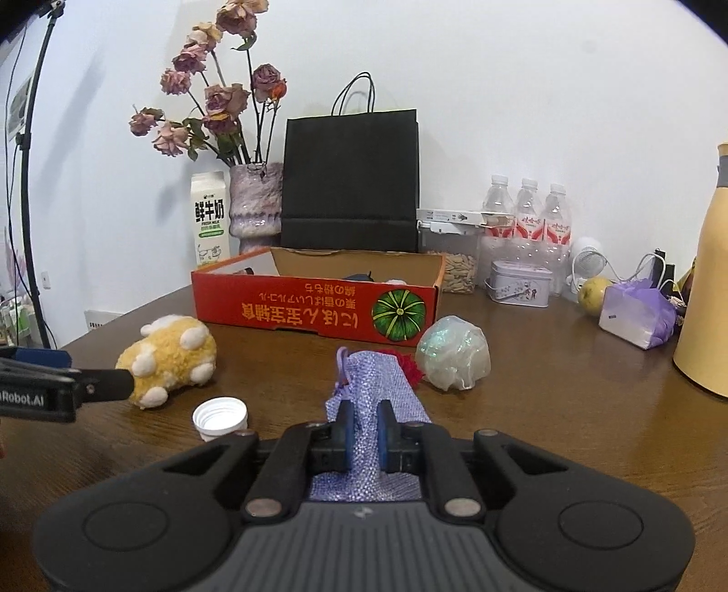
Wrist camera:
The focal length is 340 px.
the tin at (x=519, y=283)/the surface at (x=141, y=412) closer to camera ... The surface at (x=141, y=412)
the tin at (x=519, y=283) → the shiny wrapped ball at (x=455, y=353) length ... 0.340 meters
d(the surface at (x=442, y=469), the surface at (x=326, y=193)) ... 0.580 meters
